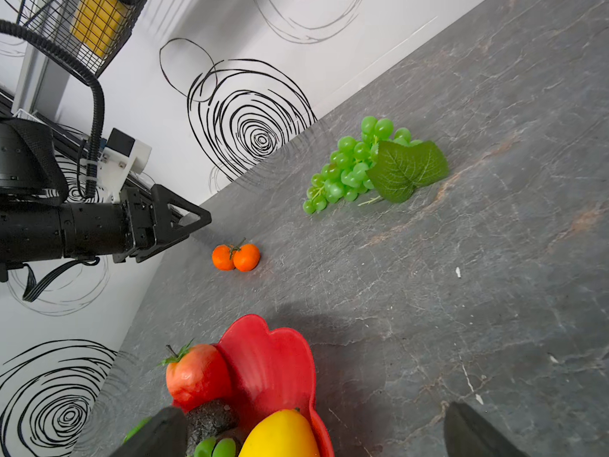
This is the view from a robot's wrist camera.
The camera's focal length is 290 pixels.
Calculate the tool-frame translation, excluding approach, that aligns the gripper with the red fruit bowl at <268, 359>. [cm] 4.5 cm to the left; 14.1 cm down
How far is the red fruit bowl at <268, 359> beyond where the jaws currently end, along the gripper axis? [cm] 16.2 cm
